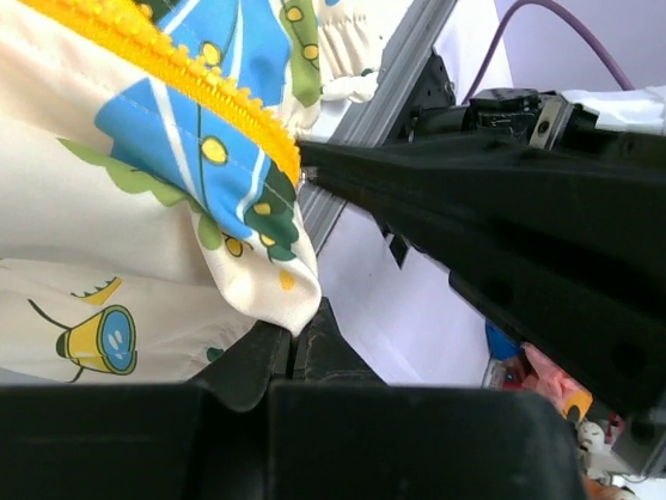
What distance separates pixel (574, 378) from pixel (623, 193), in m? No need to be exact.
0.05 metres

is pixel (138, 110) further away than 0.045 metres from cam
yes

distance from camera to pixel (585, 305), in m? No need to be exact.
0.11 metres

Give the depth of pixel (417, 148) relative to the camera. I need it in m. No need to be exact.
0.16 metres

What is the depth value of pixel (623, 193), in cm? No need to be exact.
11 centimetres

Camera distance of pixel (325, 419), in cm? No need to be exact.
3 centimetres

